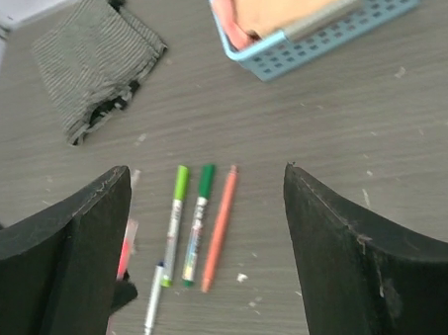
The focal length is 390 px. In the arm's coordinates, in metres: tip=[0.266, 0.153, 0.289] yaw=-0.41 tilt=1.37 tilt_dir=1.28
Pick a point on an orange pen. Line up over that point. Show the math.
Orange pen: pixel (230, 183)
Spot straight below the gripper: (353, 257)
Error right in the image ~ -0.122 m
Error up in the image ~ 0.089 m
Image right, in the arm's axes = (cos(yaw), sin(yaw)) = (cos(-0.41), sin(-0.41)) = (0.917, -0.399)
Image up, in the arm's axes = (-sin(yaw), cos(yaw)) = (0.399, 0.917)
Move = error right * image right + error up * image up = -0.122 * (0.917, -0.399) + 0.089 * (0.399, 0.917) = (-0.076, 0.130) m
Goal = tip + move = (0.266, 0.153) + (-0.076, 0.130) = (0.190, 0.283) m
Distance to move = sqrt((-0.076)**2 + 0.130**2) = 0.151 m
Lined up already (within 0.02 m)? 0.151 >= 0.02, so no
